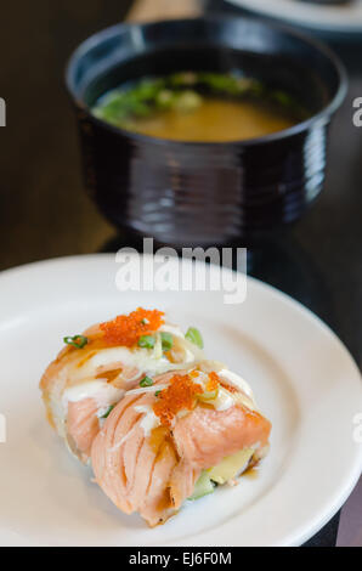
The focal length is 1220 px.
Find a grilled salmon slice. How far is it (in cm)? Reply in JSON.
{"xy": [167, 451], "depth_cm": 37.1}
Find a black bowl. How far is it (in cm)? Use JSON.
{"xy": [205, 169], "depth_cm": 42.9}
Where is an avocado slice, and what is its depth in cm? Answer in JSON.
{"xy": [230, 467], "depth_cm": 37.9}
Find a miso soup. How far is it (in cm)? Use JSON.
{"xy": [199, 108], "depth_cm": 50.7}
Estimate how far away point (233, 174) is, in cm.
43.1
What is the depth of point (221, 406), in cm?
37.2
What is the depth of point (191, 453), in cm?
36.6
